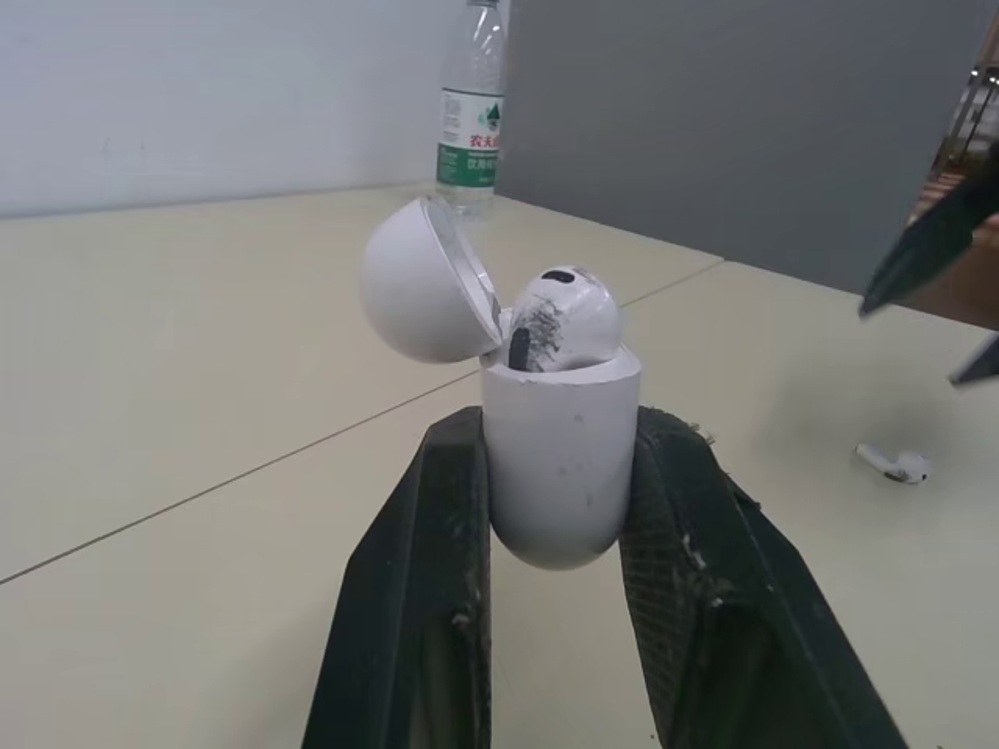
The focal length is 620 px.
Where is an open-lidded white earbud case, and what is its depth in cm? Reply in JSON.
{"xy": [559, 375], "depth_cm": 7.2}
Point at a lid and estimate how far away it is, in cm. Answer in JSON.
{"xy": [428, 297], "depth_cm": 7.2}
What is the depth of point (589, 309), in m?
0.07
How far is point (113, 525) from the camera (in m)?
0.21
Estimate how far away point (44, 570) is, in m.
0.19
